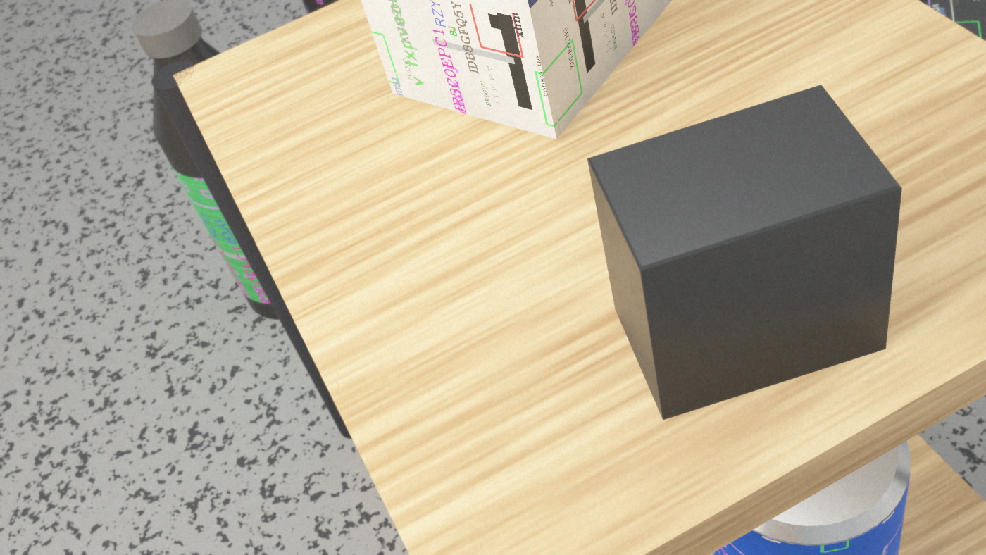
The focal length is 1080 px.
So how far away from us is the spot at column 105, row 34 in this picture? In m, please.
0.901 metres
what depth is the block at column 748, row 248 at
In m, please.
0.222 metres
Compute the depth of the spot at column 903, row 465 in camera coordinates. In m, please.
0.344 metres
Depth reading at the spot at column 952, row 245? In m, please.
0.276 metres
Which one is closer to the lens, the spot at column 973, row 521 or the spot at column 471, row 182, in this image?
the spot at column 471, row 182
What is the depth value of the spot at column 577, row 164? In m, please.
0.326 metres
